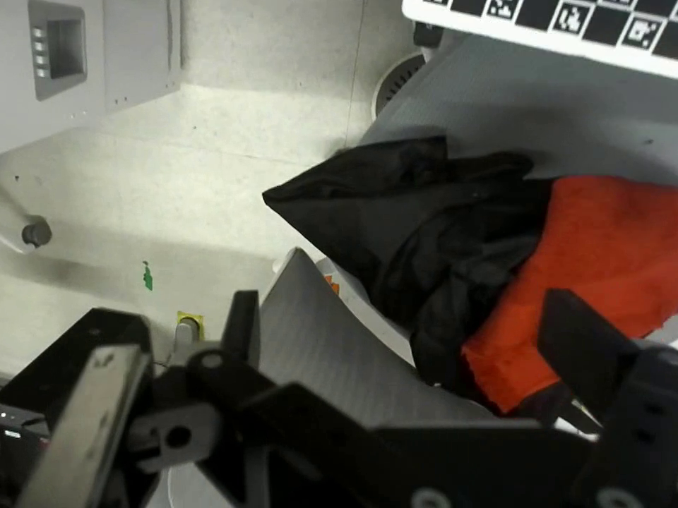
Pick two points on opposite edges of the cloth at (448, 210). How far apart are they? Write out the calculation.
Real span: about 24.4 cm
Edges: (364, 286), (512, 154)
Apparent span = sqrt((512 - 364)^2 + (286 - 154)^2) = 198 px
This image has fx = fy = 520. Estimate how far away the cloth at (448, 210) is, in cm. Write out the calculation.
Depth = focal length * real span / apparent span = 520 * 24.4 / 198 = 64.1 cm
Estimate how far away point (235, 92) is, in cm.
119.6
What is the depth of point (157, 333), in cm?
157.2
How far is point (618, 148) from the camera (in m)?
0.59
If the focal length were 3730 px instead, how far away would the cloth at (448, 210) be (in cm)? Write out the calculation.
Depth = focal length * real span / apparent span = 3730 * 24.4 / 198 = 459.7 cm
